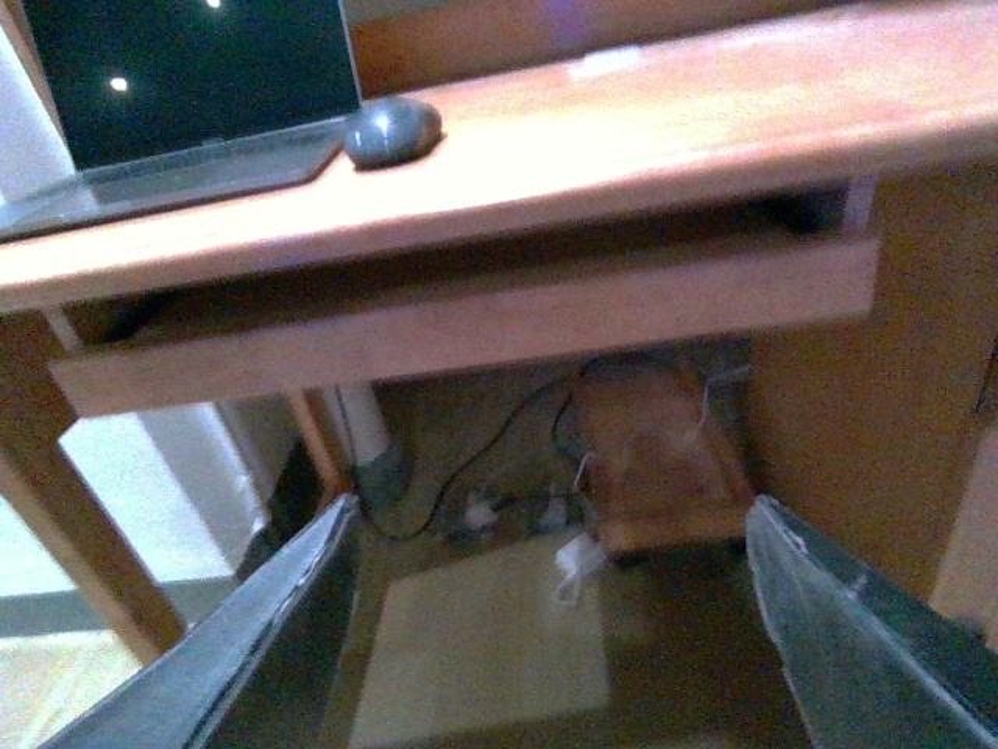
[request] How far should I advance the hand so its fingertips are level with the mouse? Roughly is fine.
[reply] 373 mm
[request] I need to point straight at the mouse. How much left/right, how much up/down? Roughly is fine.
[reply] left 83 mm, then up 6 mm
